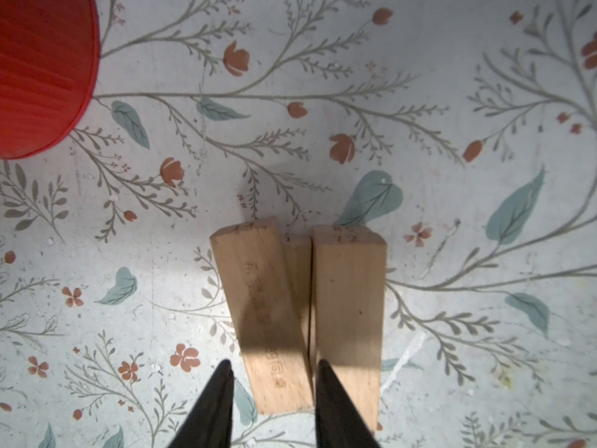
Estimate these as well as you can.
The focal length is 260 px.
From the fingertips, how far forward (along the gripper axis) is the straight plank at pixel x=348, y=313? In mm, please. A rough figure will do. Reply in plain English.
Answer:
11 mm ahead.
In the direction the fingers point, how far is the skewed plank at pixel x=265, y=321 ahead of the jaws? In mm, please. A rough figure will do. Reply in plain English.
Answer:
Close to 13 mm.
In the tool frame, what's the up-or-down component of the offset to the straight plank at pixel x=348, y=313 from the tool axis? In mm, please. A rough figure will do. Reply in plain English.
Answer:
Moving 17 mm up aligns it.
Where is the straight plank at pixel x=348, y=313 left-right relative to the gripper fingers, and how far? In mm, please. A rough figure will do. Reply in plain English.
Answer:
28 mm to the right or so.
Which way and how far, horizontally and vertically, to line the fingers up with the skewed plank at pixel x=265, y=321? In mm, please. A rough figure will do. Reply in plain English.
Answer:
Translate 2 mm to the left and 12 mm up.
